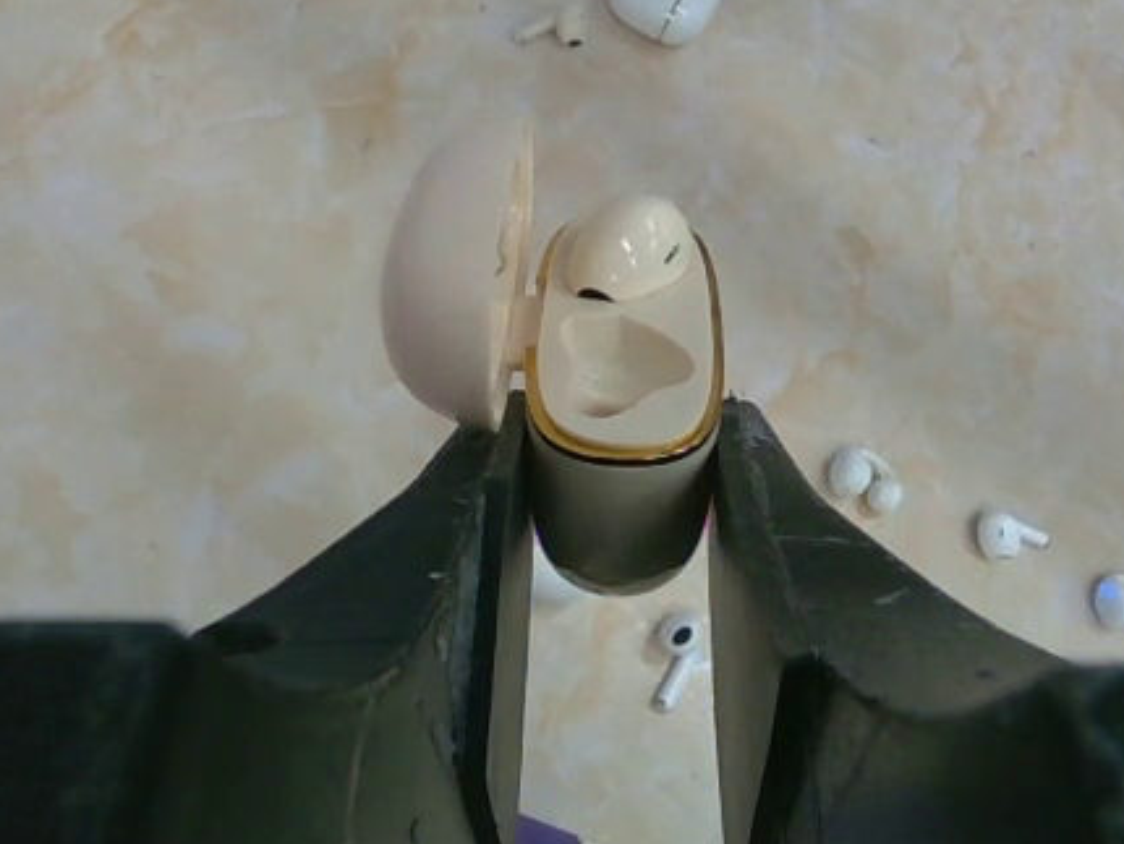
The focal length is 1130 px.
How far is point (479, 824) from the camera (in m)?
0.09
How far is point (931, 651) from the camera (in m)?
0.07
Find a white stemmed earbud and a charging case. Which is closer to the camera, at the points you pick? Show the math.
White stemmed earbud: pixel (678, 636), depth ≈ 37.0 cm
Charging case: pixel (618, 361), depth ≈ 12.8 cm
Depths: 12.8 < 37.0
Closer to the camera: charging case
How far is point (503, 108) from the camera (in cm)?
45.5
